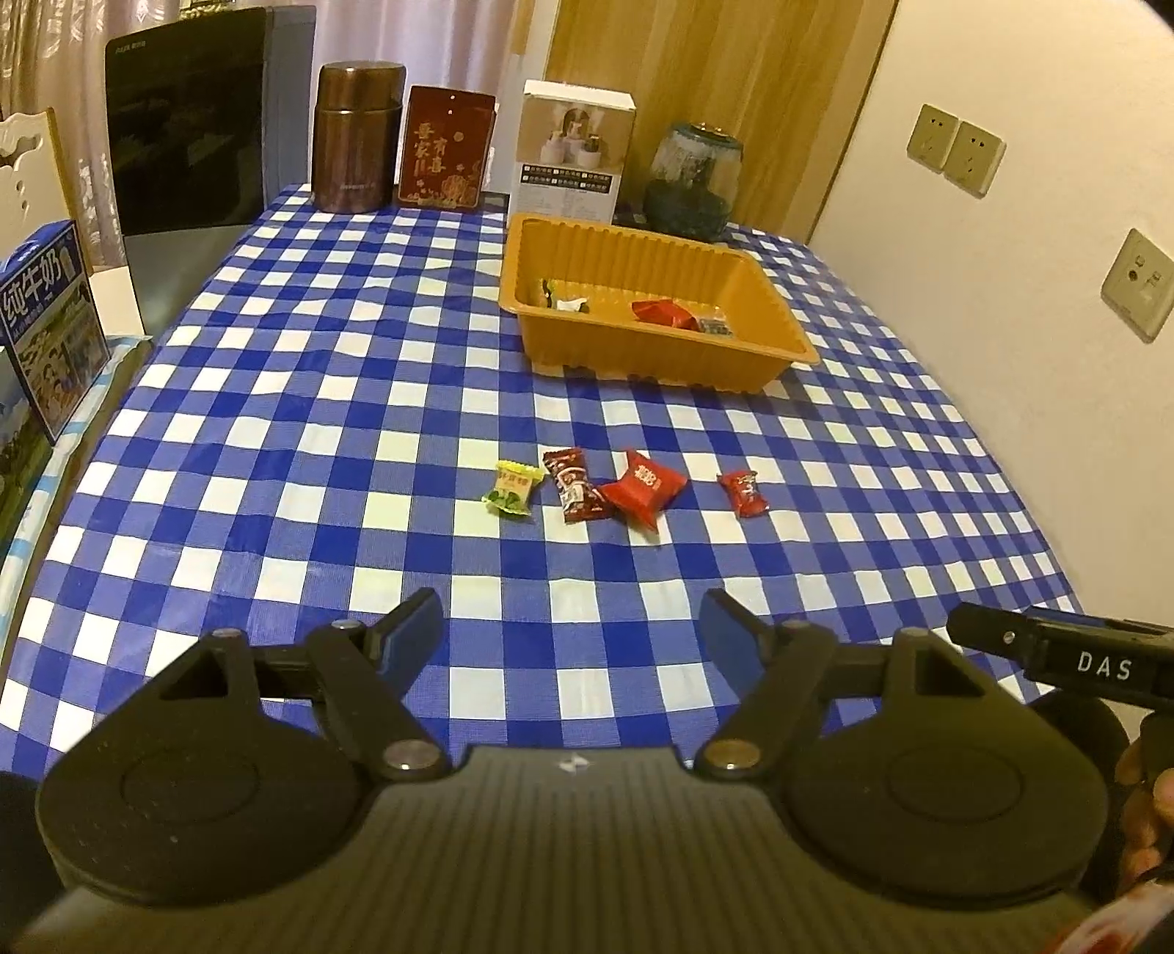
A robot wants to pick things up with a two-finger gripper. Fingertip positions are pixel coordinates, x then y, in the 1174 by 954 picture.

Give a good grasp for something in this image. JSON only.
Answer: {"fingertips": [[478, 479], [547, 503]]}

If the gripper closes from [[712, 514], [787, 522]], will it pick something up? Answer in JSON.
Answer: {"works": false, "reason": "slips"}

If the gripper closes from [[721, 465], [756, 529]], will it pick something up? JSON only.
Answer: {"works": true}

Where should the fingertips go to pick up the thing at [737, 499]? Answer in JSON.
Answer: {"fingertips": [[719, 459], [765, 536]]}

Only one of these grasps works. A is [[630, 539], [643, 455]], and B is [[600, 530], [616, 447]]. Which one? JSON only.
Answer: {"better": "A", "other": "slips"}

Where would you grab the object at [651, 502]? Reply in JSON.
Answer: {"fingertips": [[605, 470], [682, 514]]}

